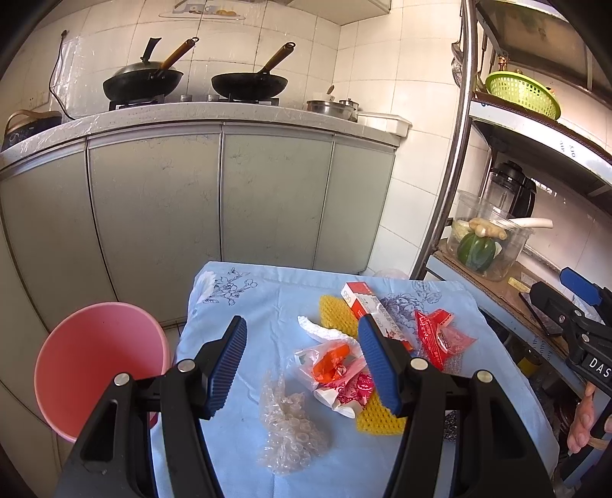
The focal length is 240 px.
closer to camera (the surface at 498,347 vs the surface at 142,97) - The surface at 498,347.
lens-to-surface at 368,235 distance - 113.5 centimetres.
nearer item, the surface at 343,192 vs the surface at 160,254 - The surface at 160,254.
